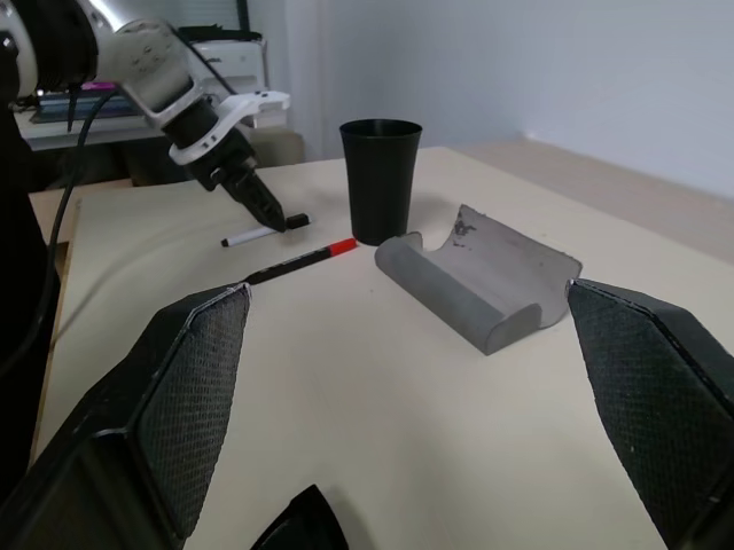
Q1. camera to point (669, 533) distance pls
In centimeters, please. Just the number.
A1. 6.7

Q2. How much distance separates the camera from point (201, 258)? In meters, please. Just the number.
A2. 0.451

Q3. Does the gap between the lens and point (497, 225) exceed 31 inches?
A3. no

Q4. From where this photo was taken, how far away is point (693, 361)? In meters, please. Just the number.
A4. 0.064

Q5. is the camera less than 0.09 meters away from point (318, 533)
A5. no

